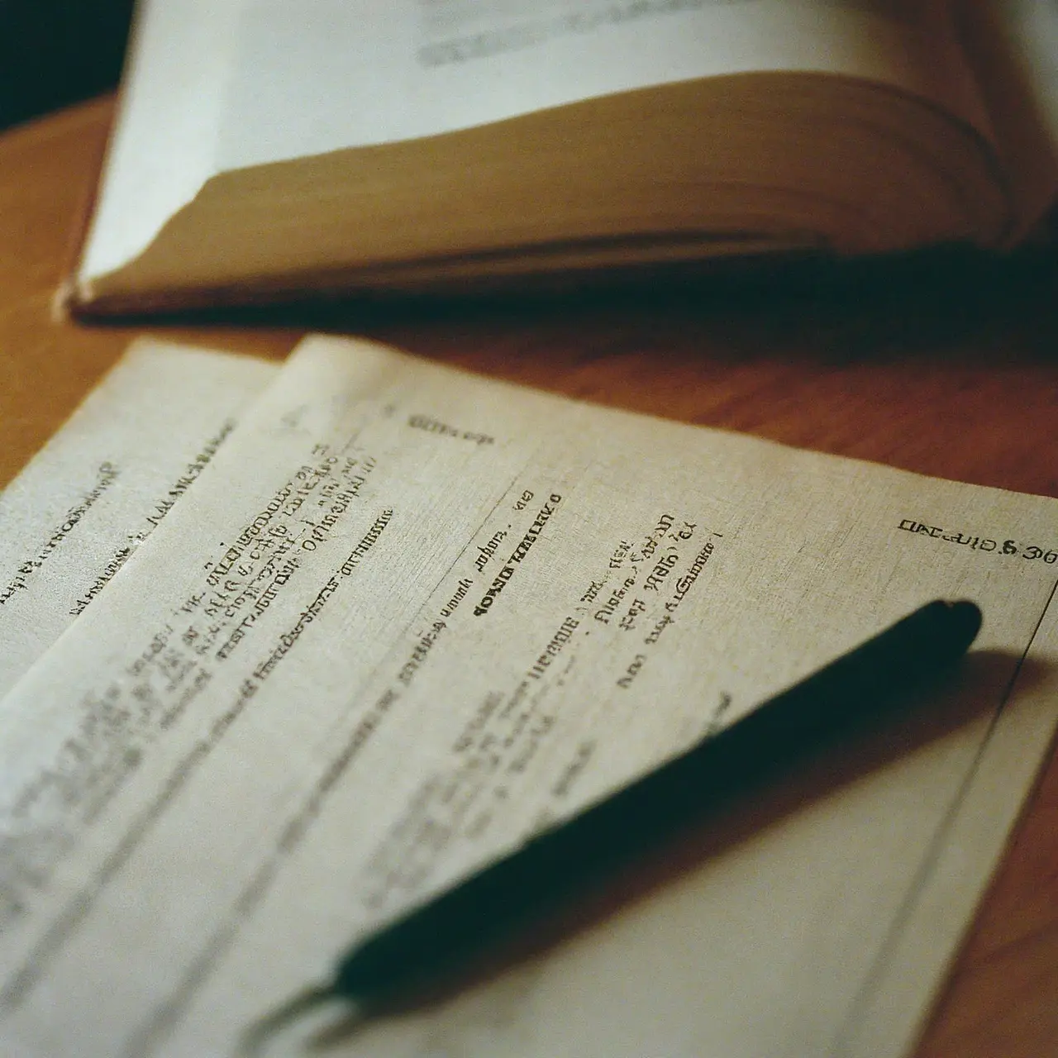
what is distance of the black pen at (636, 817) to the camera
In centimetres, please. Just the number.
23.8

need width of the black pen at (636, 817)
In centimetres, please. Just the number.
0.9

